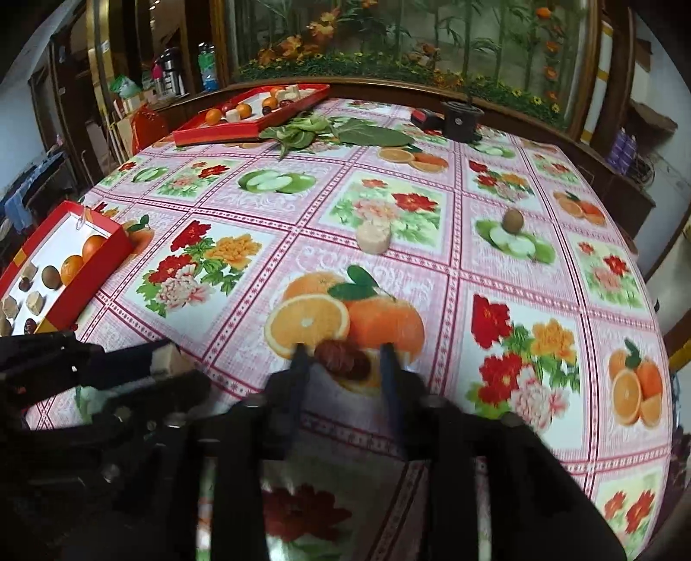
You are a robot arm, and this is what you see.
Using depth, how far is the spot at pixel <323, 201> from the spot at pixel <513, 203>?
Approximately 19.4 centimetres.
Using depth, how far is the spot at pixel <500, 196> from the spot at pixel <133, 403>?
Approximately 32.4 centimetres.
Using depth, how far is the spot at pixel <309, 256> from the spot at pixel <554, 393>?
Approximately 17.6 centimetres.
How do the spot at pixel <133, 403> and the spot at pixel <554, 393> compare, which is closer to the camera?
The spot at pixel <133, 403>.
quick check: the spot at pixel <309, 256> or the spot at pixel <323, 201> closer to cam?
The spot at pixel <309, 256>.
